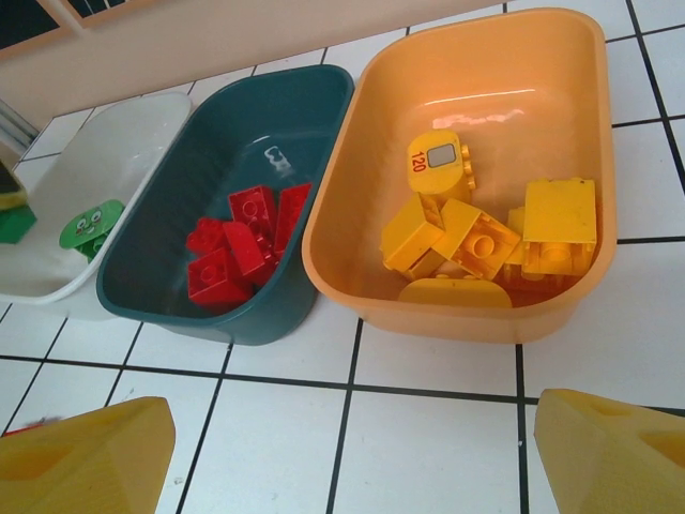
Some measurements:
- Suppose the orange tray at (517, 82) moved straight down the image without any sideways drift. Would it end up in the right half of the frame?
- yes
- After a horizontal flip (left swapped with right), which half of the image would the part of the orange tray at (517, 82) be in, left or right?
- left
